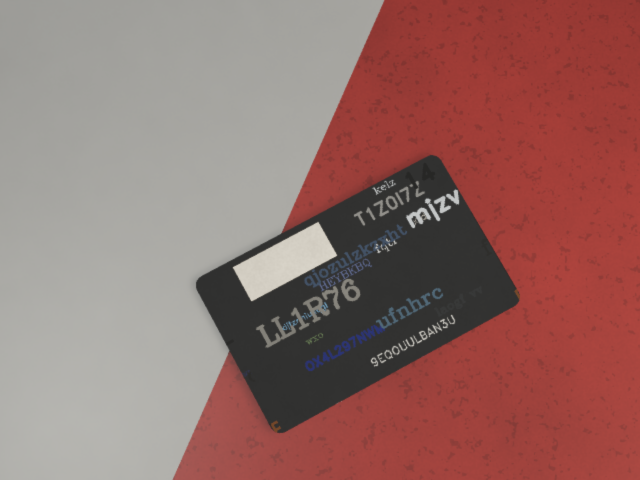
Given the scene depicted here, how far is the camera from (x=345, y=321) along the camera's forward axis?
1.401 feet

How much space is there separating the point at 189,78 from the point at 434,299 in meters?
0.10

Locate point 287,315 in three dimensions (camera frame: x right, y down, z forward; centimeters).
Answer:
(-1.0, 2.3, 42.7)

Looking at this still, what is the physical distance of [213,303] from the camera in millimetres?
428

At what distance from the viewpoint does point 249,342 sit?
425 mm

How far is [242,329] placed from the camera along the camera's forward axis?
426 mm

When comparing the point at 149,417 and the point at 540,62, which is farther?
the point at 540,62

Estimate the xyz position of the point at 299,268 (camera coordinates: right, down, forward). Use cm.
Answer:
(-0.6, 0.9, 43.0)

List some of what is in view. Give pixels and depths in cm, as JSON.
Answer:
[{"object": "card", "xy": [356, 293], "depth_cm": 42.9}]

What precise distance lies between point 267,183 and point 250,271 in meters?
0.03

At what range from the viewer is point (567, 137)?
44.2 centimetres

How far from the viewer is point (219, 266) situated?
1.412ft

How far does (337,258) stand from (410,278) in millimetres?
23

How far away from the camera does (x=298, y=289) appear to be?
1.407 feet

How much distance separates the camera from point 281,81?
44.5cm

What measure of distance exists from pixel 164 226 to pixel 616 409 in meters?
0.15
